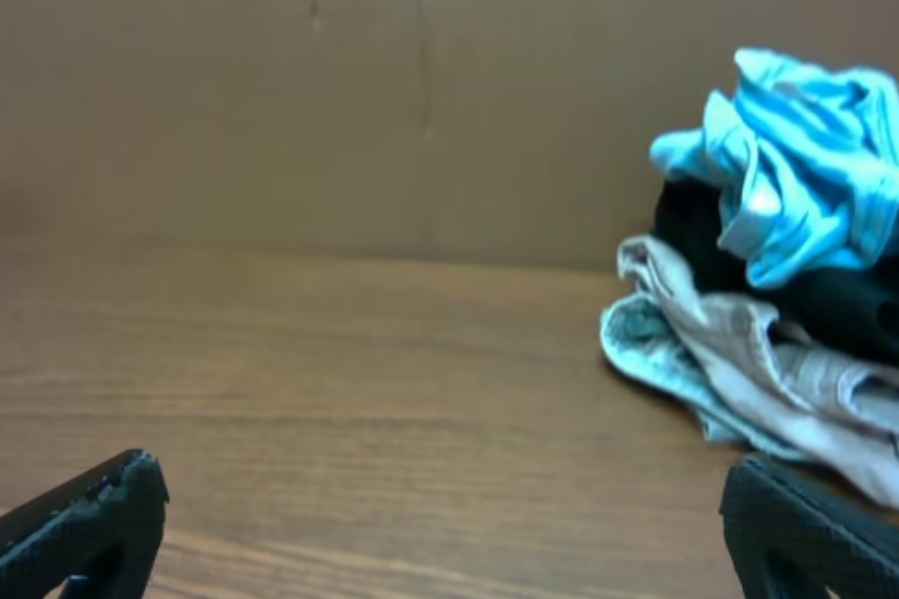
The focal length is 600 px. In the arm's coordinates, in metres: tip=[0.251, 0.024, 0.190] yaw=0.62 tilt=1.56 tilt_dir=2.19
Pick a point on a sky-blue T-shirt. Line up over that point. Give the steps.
Sky-blue T-shirt: pixel (833, 168)
Going straight down, the gripper lands: below the image
Error right in the image ~ 0.213 m
Error up in the image ~ 0.246 m
Image right, in the arm's axes = (cos(yaw), sin(yaw)) = (cos(0.62), sin(0.62)) = (0.814, 0.581)
Image up, in the arm's axes = (-sin(yaw), cos(yaw)) = (-0.581, 0.814)
Move = error right * image right + error up * image up = 0.213 * (0.814, 0.581) + 0.246 * (-0.581, 0.814) = (0.030, 0.324) m
Goal = tip + move = (0.251, 0.024) + (0.030, 0.324) = (0.281, 0.348) m
Distance to move = sqrt(0.030**2 + 0.324**2) = 0.325 m
Lined up to begin with (within 0.02 m)? 0.325 >= 0.02, so no
